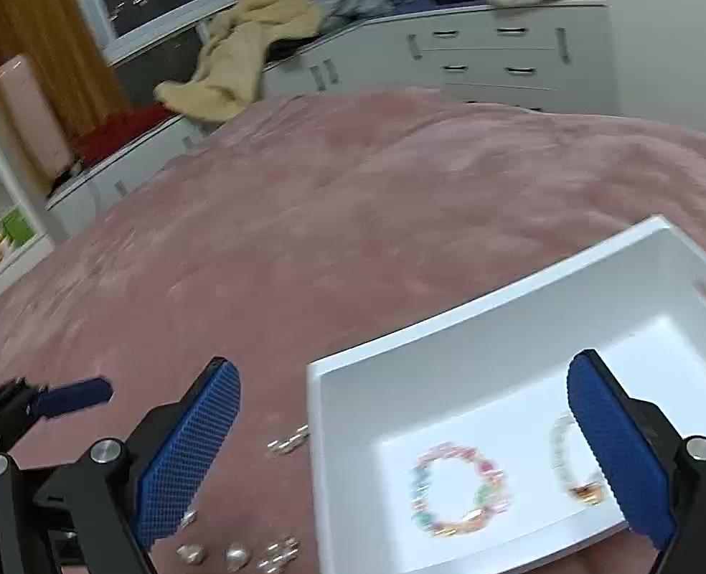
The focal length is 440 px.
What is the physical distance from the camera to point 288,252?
0.596m

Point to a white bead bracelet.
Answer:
[574, 458]

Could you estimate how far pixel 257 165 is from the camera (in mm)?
774

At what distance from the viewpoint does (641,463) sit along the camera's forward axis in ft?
0.228

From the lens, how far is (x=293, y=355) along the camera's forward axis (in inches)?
18.42

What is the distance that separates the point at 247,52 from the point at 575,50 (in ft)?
4.644

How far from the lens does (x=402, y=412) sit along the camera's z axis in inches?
13.52

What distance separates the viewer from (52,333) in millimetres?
668

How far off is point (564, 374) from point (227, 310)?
402 mm

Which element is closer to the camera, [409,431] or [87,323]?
[409,431]

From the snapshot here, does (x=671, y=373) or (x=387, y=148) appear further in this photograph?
(x=387, y=148)

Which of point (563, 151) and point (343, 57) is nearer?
point (563, 151)

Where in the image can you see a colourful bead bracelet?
[459,488]

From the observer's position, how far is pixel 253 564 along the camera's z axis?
12.29 inches

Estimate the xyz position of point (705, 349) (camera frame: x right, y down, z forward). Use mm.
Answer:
(264, 57, 256)

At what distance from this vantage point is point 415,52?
1.849m

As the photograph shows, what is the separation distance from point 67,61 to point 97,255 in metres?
1.323

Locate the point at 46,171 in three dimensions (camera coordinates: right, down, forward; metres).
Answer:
(-1.343, -0.437, 1.519)

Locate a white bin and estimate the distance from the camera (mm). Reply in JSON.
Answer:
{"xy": [318, 446], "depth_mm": 266}

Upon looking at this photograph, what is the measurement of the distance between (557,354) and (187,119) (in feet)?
5.825
